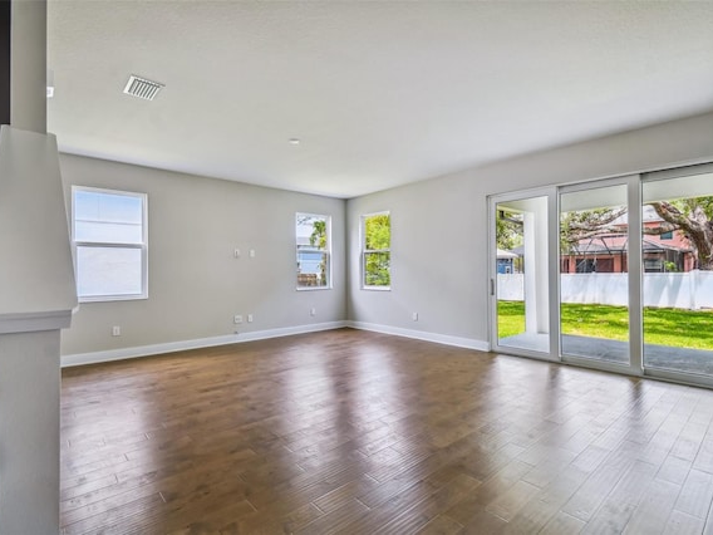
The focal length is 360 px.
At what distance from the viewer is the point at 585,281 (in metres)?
4.44

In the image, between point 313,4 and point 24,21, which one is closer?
point 24,21

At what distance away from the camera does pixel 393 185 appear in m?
6.41

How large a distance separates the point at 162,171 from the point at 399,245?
13.2 ft

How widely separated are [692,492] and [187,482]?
277 cm

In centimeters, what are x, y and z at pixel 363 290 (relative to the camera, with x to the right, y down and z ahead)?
(13, 47, 727)

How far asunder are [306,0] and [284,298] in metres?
5.15

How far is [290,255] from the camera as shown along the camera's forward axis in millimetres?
6720

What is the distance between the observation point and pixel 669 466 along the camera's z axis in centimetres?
224

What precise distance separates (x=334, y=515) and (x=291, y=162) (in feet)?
14.0

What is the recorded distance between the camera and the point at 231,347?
557 centimetres

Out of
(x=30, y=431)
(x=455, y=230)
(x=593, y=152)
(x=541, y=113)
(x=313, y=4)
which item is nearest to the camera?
(x=30, y=431)

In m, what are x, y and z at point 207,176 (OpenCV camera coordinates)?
(-2.37, -1.45, 5.63)

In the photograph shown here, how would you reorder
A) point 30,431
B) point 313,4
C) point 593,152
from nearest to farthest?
1. point 30,431
2. point 313,4
3. point 593,152

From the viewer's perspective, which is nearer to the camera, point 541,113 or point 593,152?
point 541,113

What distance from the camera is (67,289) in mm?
1258

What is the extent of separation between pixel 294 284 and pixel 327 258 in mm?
994

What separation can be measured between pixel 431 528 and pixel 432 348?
3.89 meters

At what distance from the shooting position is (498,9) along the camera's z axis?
2.10 m

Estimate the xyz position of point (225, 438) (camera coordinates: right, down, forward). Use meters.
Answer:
(-0.95, 1.24, 2.56)

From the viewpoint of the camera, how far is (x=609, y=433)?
2.65m

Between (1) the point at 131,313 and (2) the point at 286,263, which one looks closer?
(1) the point at 131,313

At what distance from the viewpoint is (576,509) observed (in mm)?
1828
